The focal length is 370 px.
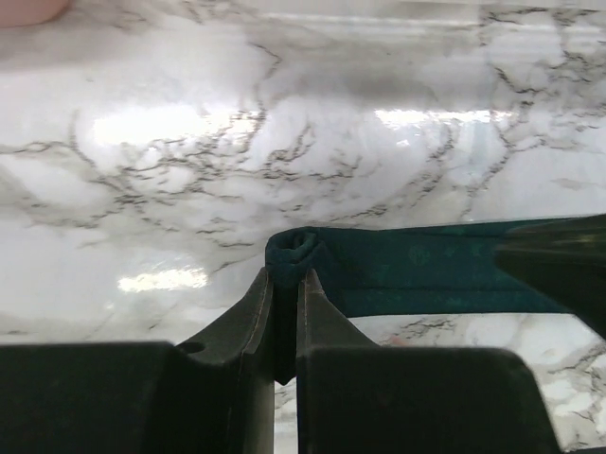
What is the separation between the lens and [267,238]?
20.1cm

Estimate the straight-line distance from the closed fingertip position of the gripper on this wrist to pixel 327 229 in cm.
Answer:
6.0

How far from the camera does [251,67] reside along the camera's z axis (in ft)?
0.605

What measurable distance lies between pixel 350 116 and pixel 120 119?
4.57 inches

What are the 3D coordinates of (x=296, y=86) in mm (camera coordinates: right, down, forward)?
(-4, -74, 189)

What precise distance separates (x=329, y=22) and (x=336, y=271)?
129mm

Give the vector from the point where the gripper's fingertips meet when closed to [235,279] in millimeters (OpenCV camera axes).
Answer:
(-32, 8, 54)

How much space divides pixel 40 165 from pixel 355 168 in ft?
0.523

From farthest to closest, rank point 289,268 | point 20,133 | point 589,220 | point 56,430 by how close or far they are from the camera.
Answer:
point 20,133 → point 289,268 → point 589,220 → point 56,430

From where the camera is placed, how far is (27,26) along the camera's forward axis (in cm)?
17.0

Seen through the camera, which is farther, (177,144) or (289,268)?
(177,144)

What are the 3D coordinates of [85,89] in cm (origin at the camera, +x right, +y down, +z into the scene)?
(-10.7, -6.9, 17.8)

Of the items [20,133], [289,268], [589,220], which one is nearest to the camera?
[589,220]

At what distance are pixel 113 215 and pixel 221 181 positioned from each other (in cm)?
5.8

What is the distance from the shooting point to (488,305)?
8.67 inches

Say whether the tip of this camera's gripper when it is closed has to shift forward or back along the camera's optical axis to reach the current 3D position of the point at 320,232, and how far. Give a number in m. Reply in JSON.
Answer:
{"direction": "forward", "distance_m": 0.052}

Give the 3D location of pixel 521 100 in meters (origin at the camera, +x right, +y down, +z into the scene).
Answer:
(0.119, -0.072, 0.203)

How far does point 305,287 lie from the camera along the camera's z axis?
4.74 inches

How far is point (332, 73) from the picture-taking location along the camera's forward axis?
18.9cm

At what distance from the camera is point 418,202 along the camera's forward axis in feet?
0.679

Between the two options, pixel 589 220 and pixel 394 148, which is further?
pixel 394 148

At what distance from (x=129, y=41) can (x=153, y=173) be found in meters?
0.064

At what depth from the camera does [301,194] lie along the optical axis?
19.9 centimetres

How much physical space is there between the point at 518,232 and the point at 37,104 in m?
0.218

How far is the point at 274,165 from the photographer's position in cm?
19.5

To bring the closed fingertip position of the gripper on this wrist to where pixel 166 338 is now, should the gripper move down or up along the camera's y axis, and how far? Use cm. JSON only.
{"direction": "down", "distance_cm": 4.1}

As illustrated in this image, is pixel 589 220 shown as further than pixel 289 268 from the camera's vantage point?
No
